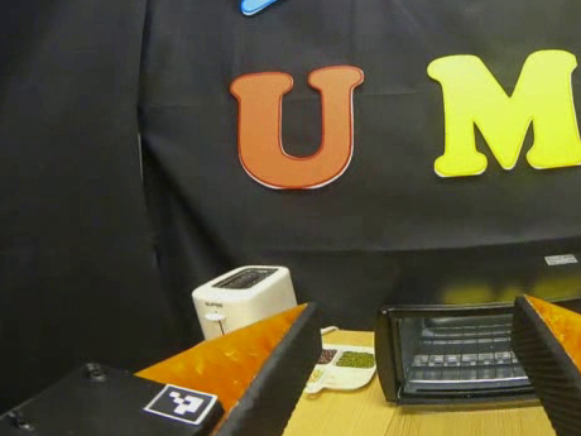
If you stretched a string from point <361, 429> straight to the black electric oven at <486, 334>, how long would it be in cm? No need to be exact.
Around 27 cm, point to point.
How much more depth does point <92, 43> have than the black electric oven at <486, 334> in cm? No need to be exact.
Approximately 19 cm.
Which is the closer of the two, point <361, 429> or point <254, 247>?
Going with point <361, 429>.
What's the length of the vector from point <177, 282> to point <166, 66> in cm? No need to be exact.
59 cm or so.
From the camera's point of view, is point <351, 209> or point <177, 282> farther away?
Looks like point <177, 282>.
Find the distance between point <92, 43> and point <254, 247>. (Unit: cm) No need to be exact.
Best guess: 63 cm.
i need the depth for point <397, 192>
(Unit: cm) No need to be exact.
80 cm, roughly.
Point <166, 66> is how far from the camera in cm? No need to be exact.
The camera is 89 cm from point <166, 66>.
